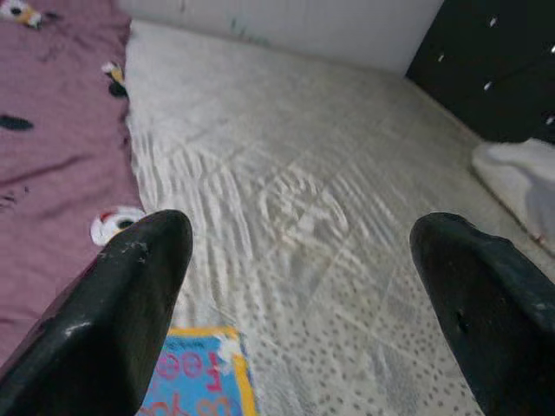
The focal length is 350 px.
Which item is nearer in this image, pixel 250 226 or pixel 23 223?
pixel 23 223

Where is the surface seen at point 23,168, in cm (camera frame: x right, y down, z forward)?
(-36.9, -5.8, 50.3)

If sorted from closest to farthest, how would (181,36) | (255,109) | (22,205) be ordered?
(22,205) → (255,109) → (181,36)

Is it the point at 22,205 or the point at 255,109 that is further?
the point at 255,109

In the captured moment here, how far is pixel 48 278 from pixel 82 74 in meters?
0.52

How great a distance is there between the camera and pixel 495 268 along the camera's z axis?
0.218 ft

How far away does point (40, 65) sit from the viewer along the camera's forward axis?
2.359ft

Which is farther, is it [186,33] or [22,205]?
[186,33]

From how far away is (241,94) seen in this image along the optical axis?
38.15 inches

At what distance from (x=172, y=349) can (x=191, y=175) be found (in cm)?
34.6

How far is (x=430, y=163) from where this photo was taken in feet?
3.33

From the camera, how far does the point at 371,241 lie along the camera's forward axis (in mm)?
658

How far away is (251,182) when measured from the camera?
0.69 meters

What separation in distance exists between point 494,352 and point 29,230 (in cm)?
51.2

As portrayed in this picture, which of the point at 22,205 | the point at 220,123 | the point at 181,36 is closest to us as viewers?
the point at 22,205

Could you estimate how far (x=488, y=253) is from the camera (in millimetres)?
70

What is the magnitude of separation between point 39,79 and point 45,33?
22.4 cm

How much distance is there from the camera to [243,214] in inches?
24.07

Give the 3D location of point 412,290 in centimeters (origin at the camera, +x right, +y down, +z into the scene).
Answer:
(21.9, 13.8, 59.1)

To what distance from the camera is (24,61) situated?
715mm

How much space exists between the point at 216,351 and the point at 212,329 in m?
0.03

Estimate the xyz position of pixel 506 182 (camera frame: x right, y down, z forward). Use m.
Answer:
(0.594, -0.070, 0.926)

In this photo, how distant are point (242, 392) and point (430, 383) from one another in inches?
10.16
